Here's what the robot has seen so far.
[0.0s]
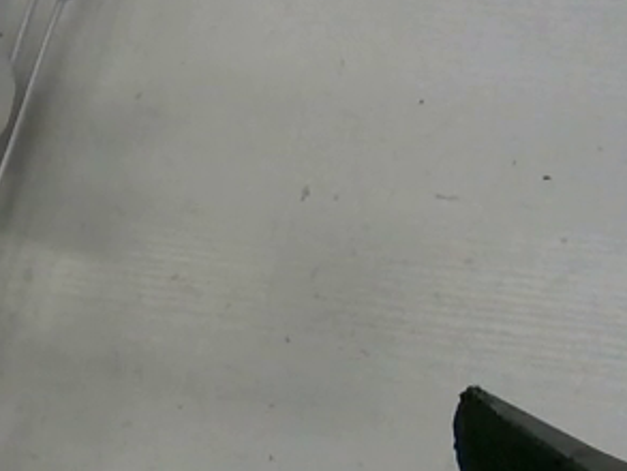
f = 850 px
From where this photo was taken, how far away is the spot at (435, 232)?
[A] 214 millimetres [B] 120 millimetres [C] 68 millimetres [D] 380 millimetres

[D]

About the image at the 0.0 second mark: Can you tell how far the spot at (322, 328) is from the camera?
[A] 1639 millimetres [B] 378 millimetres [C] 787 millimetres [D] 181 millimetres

[B]

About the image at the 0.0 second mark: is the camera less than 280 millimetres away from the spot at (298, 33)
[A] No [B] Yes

[A]

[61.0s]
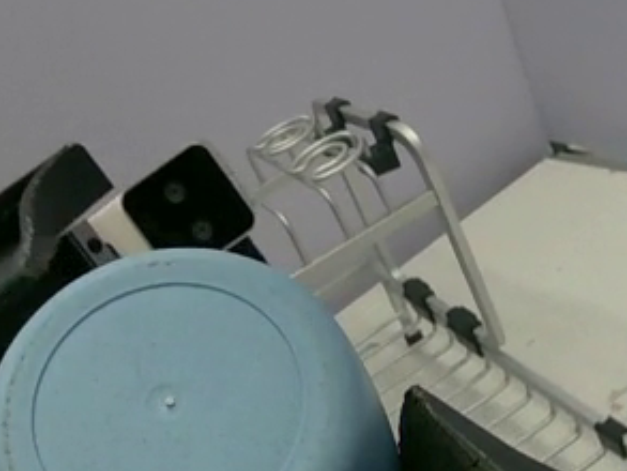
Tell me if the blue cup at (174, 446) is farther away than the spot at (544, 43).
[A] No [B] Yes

[A]

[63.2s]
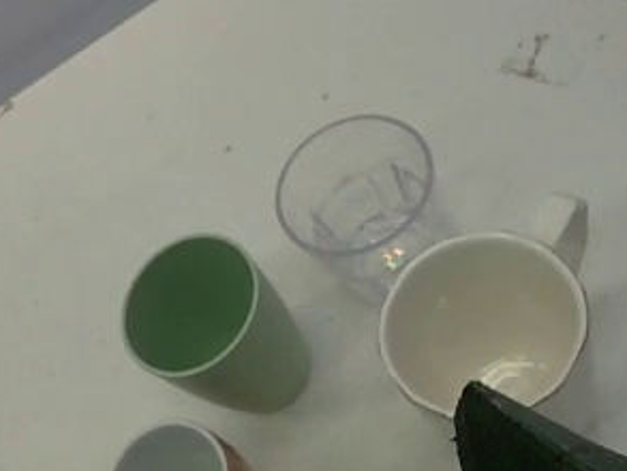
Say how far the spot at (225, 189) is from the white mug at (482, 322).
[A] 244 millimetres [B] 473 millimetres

[A]

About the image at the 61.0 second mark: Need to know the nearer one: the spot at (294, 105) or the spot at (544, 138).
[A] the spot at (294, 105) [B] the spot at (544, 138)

[A]

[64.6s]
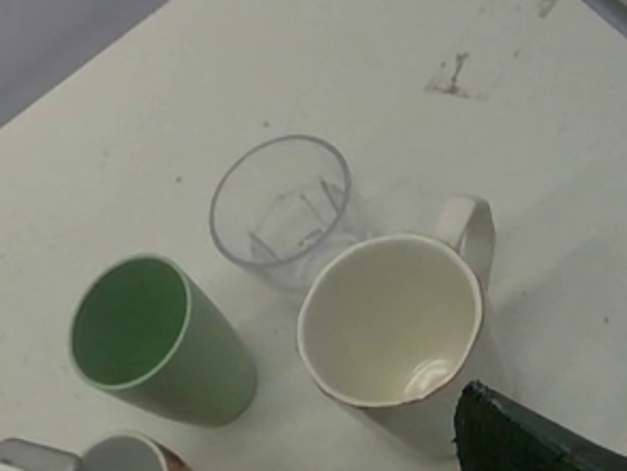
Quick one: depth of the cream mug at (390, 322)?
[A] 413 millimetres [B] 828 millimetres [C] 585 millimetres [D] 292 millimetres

[A]

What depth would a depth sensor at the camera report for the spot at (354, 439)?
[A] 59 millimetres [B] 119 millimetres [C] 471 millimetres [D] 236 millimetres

[C]

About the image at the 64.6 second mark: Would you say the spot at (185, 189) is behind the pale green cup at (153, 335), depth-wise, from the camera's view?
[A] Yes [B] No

[A]

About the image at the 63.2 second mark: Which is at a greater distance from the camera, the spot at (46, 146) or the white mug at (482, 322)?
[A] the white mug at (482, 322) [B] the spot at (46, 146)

[B]

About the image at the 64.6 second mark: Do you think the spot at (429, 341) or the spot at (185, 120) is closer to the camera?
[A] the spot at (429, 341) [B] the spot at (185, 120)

[A]

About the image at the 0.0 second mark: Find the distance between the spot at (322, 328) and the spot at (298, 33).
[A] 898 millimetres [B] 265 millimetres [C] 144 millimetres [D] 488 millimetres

[C]

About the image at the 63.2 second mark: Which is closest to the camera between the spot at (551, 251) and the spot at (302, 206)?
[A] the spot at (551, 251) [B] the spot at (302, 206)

[A]

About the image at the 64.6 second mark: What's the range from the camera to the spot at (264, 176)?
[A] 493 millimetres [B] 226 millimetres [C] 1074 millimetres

[A]

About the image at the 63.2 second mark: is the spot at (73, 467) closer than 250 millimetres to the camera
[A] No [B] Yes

[A]

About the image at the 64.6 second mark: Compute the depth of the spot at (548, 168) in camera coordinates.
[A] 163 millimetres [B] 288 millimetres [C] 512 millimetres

[C]

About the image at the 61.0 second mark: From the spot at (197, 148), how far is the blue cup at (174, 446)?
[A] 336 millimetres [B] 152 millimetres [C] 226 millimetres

[C]

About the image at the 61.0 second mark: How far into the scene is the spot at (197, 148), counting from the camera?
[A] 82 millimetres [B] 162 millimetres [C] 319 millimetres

[C]

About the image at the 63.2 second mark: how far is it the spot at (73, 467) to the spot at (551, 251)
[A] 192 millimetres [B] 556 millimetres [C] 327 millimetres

[C]

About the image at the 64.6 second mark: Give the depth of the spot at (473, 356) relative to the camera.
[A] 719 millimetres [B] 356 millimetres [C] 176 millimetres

[B]

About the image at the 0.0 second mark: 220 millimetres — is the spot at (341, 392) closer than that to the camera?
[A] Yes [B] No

[B]

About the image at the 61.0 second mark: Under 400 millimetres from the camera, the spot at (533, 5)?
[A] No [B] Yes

[A]

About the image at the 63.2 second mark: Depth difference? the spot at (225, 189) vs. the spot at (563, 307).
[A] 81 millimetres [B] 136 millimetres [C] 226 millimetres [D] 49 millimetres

[C]

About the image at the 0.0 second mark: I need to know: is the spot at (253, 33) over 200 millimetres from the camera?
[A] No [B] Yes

[B]

